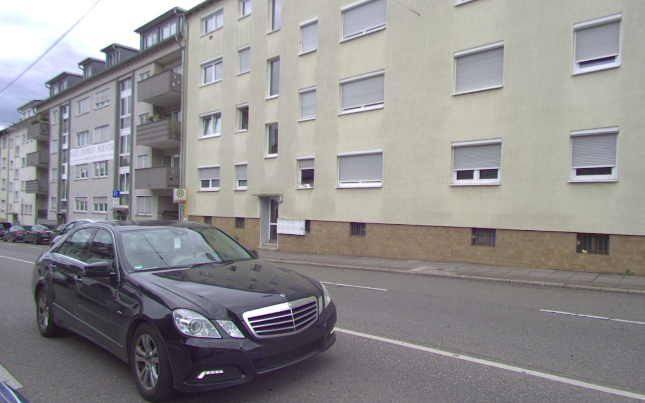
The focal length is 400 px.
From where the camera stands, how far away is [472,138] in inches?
495

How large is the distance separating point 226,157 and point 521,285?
53.0ft

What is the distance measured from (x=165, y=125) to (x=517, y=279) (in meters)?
20.9

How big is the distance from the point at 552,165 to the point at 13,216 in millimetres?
56279

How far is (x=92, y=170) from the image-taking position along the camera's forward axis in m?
33.7

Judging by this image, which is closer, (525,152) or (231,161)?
(525,152)

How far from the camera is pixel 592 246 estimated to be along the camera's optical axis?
1042 centimetres

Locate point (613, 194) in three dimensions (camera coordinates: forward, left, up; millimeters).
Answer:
(10013, -7540, 188)

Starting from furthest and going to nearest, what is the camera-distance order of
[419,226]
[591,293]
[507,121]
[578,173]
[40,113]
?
[40,113]
[419,226]
[507,121]
[578,173]
[591,293]

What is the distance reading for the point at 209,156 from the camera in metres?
22.4

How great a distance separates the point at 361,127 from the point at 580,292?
31.3ft

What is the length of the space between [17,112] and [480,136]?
184 ft

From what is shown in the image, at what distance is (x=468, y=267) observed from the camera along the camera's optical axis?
11.9m

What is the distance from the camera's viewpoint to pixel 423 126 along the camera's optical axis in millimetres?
13691

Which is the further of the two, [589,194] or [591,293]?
[589,194]

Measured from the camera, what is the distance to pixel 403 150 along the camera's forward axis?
14.2m

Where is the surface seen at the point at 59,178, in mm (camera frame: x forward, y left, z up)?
(39089, 24925, 2128)

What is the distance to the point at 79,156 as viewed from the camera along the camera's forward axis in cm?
3586

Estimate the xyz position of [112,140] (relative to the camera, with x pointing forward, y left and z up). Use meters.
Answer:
(31.23, 15.90, 4.52)

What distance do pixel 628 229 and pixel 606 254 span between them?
80 cm

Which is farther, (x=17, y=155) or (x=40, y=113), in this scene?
(x=17, y=155)

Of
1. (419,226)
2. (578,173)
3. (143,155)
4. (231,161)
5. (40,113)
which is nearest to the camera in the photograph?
(578,173)

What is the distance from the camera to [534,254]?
11.3 meters
